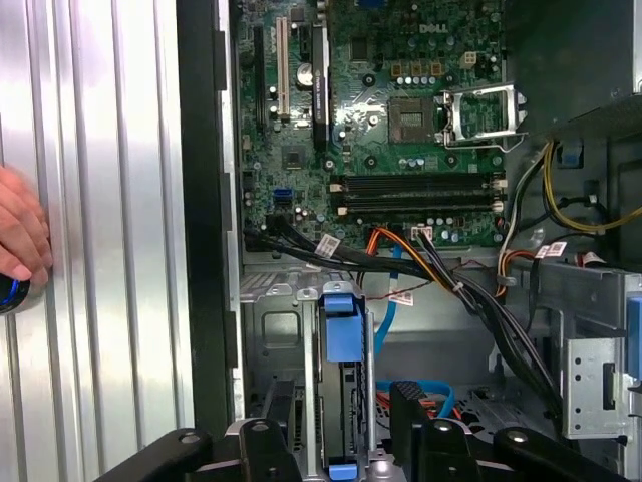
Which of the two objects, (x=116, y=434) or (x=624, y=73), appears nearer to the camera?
(x=624, y=73)

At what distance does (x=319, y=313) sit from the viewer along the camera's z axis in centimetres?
23.6

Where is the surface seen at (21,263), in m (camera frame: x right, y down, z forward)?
(-0.262, 0.016, 0.347)

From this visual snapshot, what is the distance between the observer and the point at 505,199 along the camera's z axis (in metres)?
0.355

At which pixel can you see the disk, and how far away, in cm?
[341,345], 23.3 cm

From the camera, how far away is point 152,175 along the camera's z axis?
38.4 cm

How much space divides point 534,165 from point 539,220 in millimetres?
54

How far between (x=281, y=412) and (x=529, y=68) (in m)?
0.352

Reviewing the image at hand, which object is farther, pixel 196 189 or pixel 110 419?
pixel 110 419

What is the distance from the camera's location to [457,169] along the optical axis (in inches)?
14.61

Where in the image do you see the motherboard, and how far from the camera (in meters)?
(401, 121), 0.367 meters

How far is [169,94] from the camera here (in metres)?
0.382

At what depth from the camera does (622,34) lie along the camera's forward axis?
0.781 ft

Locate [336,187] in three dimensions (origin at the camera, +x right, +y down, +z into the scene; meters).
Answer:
(0.016, -0.051, 0.349)

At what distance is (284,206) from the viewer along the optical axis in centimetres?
36.6

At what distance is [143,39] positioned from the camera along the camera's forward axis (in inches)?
14.92

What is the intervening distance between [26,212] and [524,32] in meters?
0.473

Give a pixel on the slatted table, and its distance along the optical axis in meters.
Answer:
(101,200), 0.385 meters

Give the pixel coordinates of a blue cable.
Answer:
[433, 387]

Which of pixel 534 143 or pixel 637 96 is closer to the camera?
pixel 637 96

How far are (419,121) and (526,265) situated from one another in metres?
0.158
